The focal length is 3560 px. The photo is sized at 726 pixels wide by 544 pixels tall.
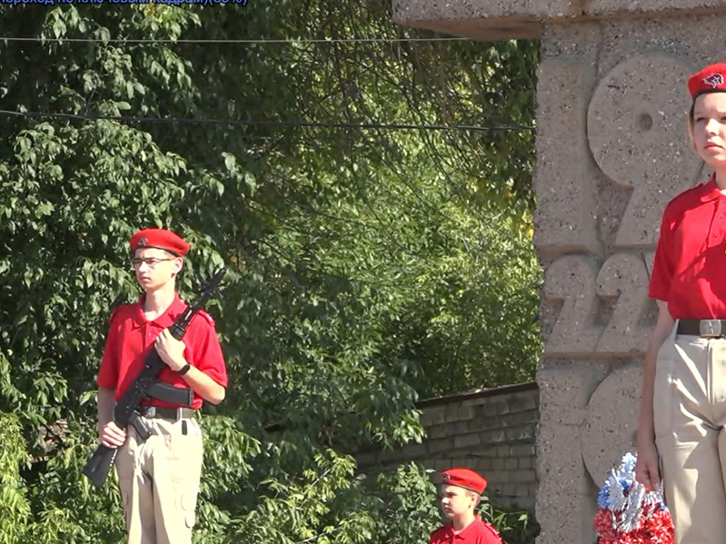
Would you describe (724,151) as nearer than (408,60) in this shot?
Yes

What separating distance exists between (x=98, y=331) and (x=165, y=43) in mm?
2125

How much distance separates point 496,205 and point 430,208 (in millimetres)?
11132

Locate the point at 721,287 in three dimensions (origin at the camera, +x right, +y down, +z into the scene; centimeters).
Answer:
(81, 3, 803)

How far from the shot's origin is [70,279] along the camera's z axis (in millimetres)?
24765

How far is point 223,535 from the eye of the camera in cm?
2678

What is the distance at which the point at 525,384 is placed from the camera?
3941 cm

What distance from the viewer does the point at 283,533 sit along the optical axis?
2769 cm

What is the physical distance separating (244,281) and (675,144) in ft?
57.7

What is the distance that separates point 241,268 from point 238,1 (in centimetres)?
310

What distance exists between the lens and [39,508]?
25577 millimetres

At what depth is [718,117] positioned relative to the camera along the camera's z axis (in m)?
8.09

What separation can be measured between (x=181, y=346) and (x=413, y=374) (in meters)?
22.1

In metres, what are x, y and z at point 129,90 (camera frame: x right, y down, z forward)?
(-1.63, -1.27, 24.87)

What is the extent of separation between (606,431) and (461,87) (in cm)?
1890

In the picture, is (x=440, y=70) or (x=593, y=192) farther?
(x=440, y=70)

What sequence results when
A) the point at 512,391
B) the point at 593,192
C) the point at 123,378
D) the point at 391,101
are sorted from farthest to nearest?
the point at 512,391 → the point at 391,101 → the point at 123,378 → the point at 593,192

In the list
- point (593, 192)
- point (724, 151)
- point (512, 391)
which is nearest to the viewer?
point (724, 151)

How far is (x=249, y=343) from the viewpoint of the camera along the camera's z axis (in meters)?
28.3

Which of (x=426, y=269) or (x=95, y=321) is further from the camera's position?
(x=426, y=269)

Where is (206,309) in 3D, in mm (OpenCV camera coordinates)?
(-1180, 281, 26859)

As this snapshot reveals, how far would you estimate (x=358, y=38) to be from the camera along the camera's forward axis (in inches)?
1137

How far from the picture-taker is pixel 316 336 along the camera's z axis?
29.4 meters
